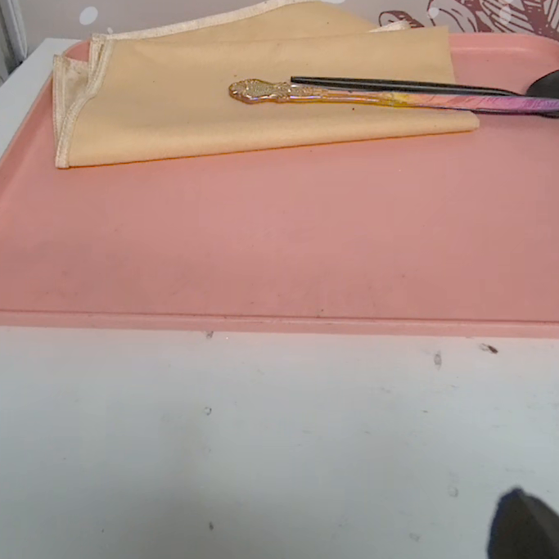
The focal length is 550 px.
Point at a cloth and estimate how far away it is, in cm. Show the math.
Pixel: (141, 105)
Edges: (53, 93), (450, 57)
Size in the image = √((450 - 53)² + (93 - 57)²) = 399 px
True size ≈ 27.6 cm
Distance from the camera = focal length × true size / size in the image = 550 × 27.6 / 399 = 38.0 cm
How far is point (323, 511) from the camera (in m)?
0.19
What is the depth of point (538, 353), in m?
0.23
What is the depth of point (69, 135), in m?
0.33
